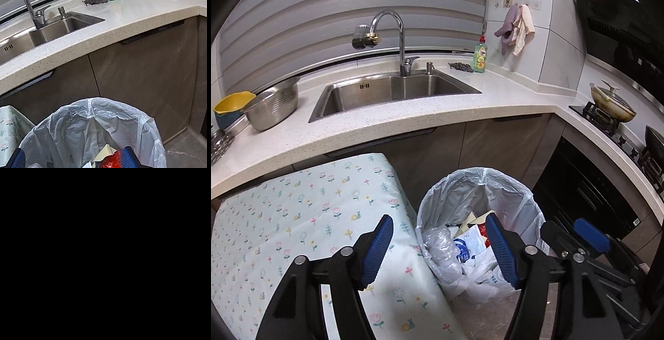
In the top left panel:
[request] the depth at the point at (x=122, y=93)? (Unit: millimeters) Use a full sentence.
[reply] The z-distance from the camera to the point at (x=122, y=93) is 619 mm.
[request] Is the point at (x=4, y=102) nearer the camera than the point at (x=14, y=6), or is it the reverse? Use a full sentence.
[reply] Of the point at (x=4, y=102) and the point at (x=14, y=6), the one in front from the camera's view is the point at (x=4, y=102).
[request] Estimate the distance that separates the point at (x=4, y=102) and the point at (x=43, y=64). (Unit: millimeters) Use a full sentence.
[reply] Measured point to point, the point at (x=4, y=102) and the point at (x=43, y=64) are 156 mm apart.
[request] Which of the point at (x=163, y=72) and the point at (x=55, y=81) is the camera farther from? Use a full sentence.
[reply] Between the point at (x=163, y=72) and the point at (x=55, y=81), the object deeper in the scene is the point at (x=163, y=72).
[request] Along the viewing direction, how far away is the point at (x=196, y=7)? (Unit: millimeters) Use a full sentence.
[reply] In this image, the depth of the point at (x=196, y=7) is roughly 583 mm.
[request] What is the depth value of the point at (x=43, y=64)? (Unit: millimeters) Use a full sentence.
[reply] Seen from the camera, the point at (x=43, y=64) lies at a depth of 435 mm.
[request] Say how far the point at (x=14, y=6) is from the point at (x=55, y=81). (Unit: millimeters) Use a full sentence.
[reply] A string stretched from the point at (x=14, y=6) to the point at (x=55, y=81) would measure 660 mm.
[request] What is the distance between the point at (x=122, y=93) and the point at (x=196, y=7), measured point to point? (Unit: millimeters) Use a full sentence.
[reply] A string stretched from the point at (x=122, y=93) to the point at (x=196, y=7) would measure 460 mm.
